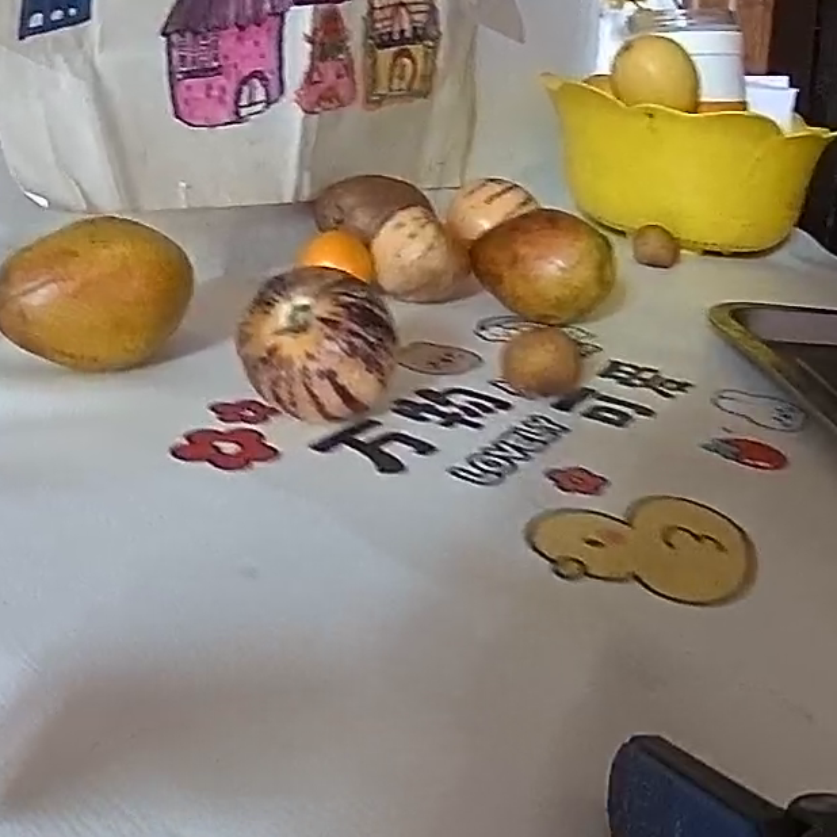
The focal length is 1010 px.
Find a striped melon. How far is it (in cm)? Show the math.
Pixel: (317, 344)
Opposite edges: (245, 310), (391, 377)
Size in the image = sqrt((391 - 245)^2 + (377 - 310)^2) = 161 px
Physical size ≈ 5.1 cm
Distance from the camera = focal length * physical size / size in the image = 1010 * 5.1 / 161 = 32.0 cm
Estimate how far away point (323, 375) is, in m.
0.293
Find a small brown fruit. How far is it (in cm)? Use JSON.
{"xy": [541, 358], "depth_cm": 34.8}
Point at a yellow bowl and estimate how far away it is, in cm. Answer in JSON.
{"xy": [687, 165], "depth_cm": 56.5}
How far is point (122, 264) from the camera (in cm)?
32.4
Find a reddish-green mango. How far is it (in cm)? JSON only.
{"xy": [541, 267], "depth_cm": 41.7}
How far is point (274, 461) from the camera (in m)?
0.292
